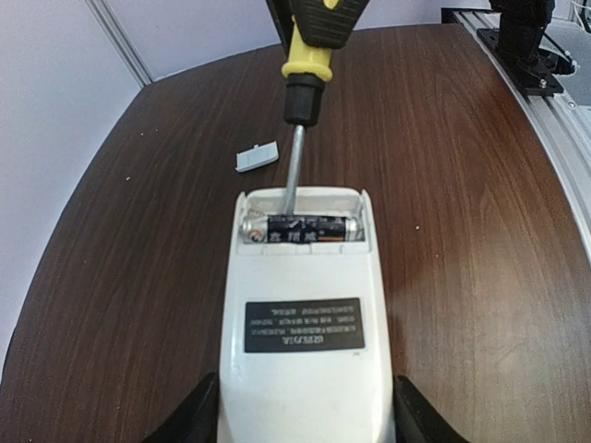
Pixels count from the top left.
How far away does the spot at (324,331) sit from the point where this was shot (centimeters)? Looks like 9 cm.
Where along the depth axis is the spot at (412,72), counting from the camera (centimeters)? About 37 cm.
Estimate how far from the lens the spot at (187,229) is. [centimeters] Its depth is about 32 cm.
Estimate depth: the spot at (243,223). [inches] I'd say 5 in.
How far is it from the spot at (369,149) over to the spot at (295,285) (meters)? They're about 0.24 m apart.
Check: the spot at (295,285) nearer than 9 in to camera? Yep
